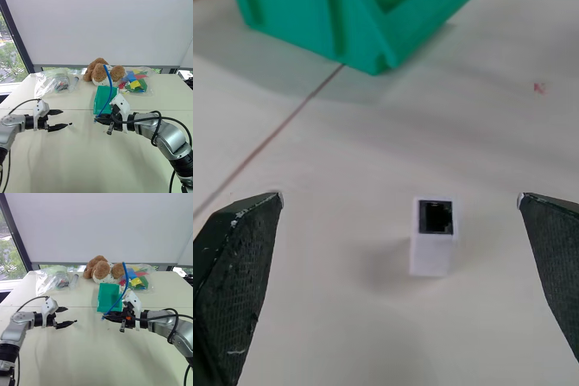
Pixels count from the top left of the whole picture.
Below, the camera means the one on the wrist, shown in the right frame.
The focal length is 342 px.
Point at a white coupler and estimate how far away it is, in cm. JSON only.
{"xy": [434, 234], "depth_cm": 12.5}
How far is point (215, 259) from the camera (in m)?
0.062
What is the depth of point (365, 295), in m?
0.145
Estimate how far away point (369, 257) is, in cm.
15.7
